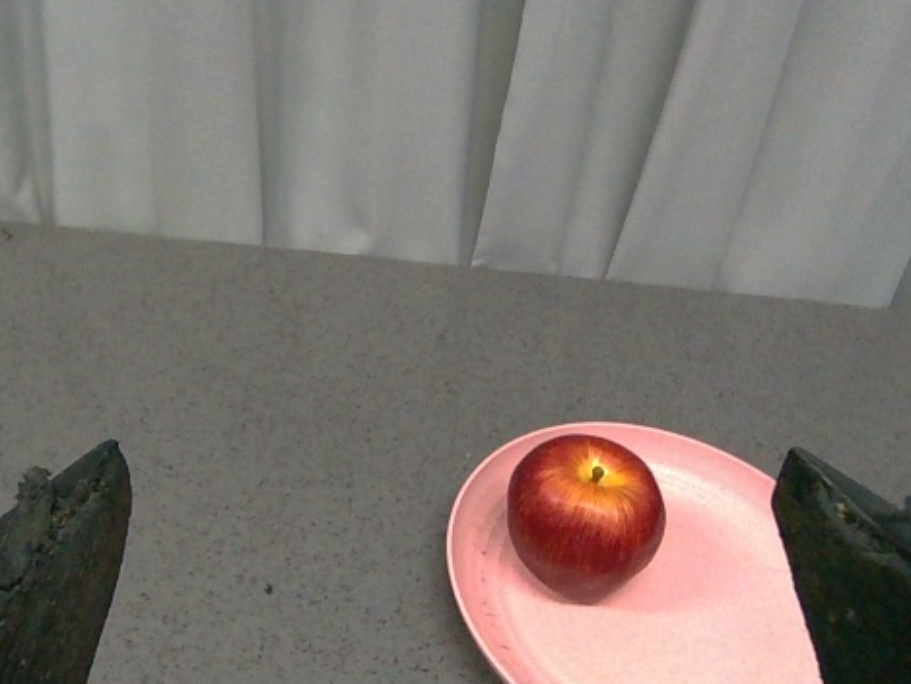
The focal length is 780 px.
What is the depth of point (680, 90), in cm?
60.8
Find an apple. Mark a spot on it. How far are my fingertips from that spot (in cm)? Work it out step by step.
Where the fingertips would meet: at (451, 473), depth ~ 10.2 cm
Apple: at (583, 494), depth ~ 38.4 cm
Ahead = object depth - fingertip depth = 38.4 - 10.2 = 28.2 cm
Right of the fingertips ~ 9.4 cm
Down from the fingertips ~ 6.2 cm
Straight-line distance = sqrt(ahead**2 + right**2 + down**2) = sqrt(28.2**2 + 9.4**2 + 6.2**2) = 30.4 cm
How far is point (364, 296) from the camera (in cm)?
68.7
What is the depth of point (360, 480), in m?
0.490
